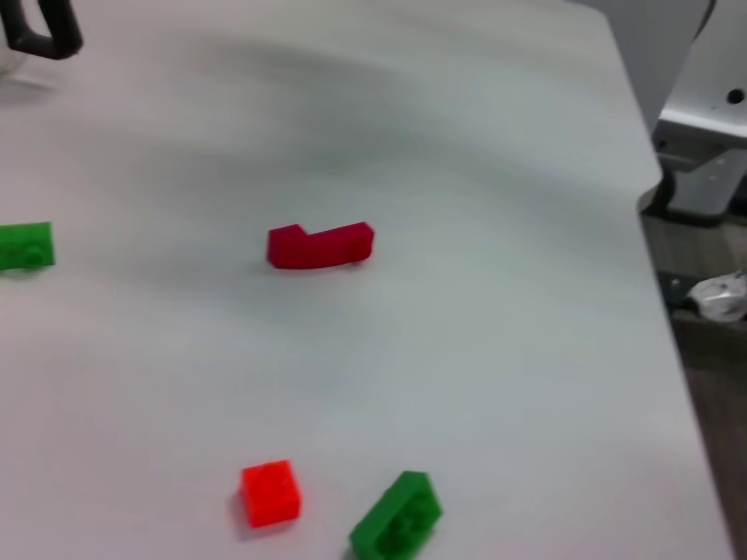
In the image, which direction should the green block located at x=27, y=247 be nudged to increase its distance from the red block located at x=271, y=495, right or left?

left

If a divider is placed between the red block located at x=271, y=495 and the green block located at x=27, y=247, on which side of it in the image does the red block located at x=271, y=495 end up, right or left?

right

